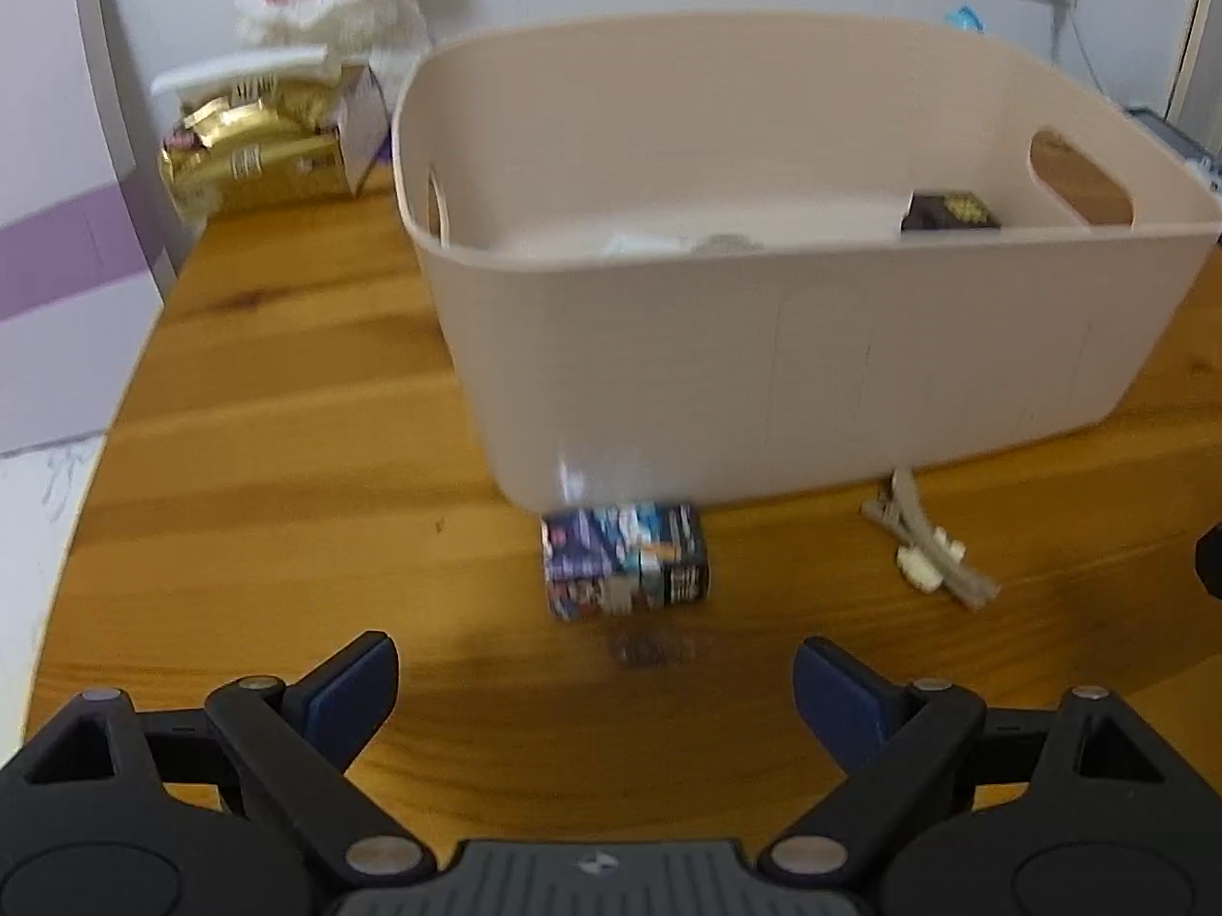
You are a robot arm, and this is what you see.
is the small cartoon-printed box seen at (626, 558) over 4.7 centimetres wide
Reply YES or NO. NO.
Distance of the beige plastic bin seen at (837, 352) from the lens (centimeters)? No need to be exact. Don't use digits. Eighteen centimetres.
How long is the small cartoon-printed box seen at (626, 558) physically (centimeters)? No need to be exact. Don't use digits. Five centimetres.
What's the camera's distance to the small cartoon-printed box seen at (626, 558) (centimeters)? No need to be exact. Don't use digits. Twenty-one centimetres.
Work out how far the small cartoon-printed box seen at (626, 558) is from the beige plastic bin seen at (837, 352). Report lengths in centimeters. No need to be exact. Don't use digits. Nine centimetres.
